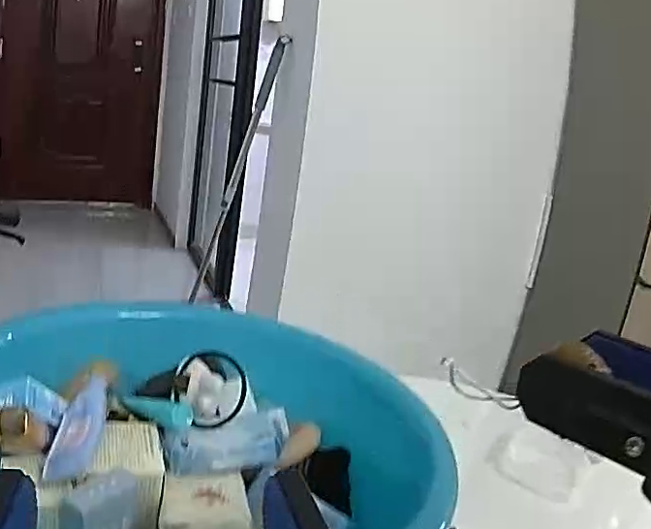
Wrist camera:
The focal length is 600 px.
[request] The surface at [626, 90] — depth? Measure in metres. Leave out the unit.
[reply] 1.69
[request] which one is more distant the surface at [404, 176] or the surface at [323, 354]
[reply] surface at [404, 176]
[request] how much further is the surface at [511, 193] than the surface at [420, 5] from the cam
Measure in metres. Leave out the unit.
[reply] 0.33
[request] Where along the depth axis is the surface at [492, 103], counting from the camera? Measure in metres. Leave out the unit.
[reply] 1.83
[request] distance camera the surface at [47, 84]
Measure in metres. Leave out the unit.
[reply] 3.65
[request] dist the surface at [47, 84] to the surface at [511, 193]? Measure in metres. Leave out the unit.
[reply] 3.16
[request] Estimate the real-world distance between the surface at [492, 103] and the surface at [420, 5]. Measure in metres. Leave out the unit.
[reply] 0.39
